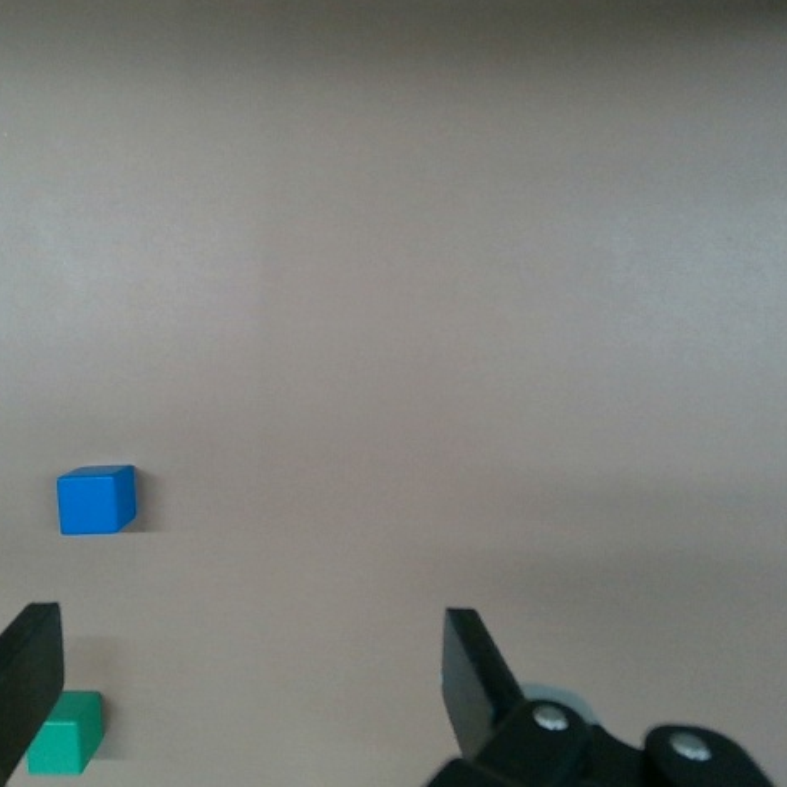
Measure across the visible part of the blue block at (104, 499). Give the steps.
Physical size: about 6.3 cm
Edges: (57, 501), (134, 498)
Size in pixels = sqrt((134 - 57)^2 + (501 - 498)^2) = 77 px
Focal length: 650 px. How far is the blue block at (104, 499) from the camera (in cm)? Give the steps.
Depth = focal length * physical size / size in pixels = 650 * 6.3 / 77 = 53.2 cm
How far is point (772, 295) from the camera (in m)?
0.528
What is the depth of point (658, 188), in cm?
52.9
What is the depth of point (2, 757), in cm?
12.1
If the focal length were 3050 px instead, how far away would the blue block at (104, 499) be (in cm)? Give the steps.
Depth = focal length * physical size / size in pixels = 3050 * 6.3 / 77 = 249.5 cm
